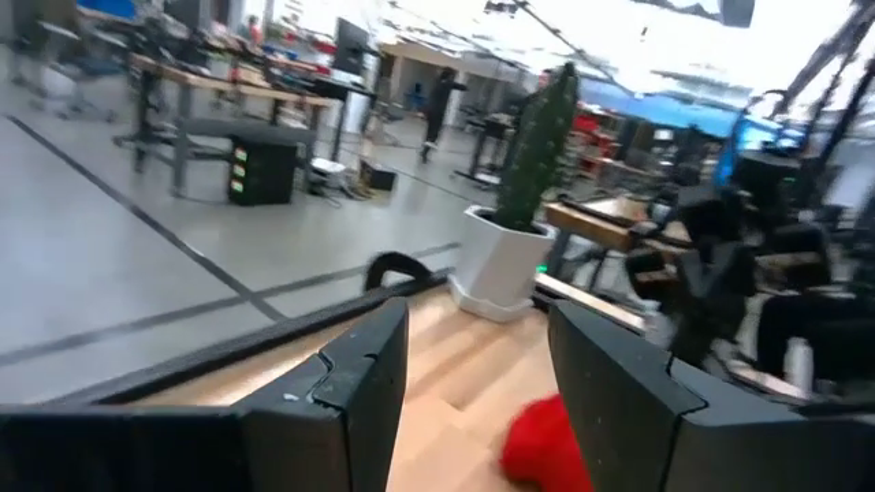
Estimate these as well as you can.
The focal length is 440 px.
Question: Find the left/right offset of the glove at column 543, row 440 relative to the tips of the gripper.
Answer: Right 7.5 cm

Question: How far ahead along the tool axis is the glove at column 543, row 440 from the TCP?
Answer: About 19.5 cm

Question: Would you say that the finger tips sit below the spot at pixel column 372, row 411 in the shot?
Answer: No

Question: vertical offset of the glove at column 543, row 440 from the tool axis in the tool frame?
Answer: Down 22.0 cm

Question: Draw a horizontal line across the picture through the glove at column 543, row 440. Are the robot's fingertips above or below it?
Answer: Above

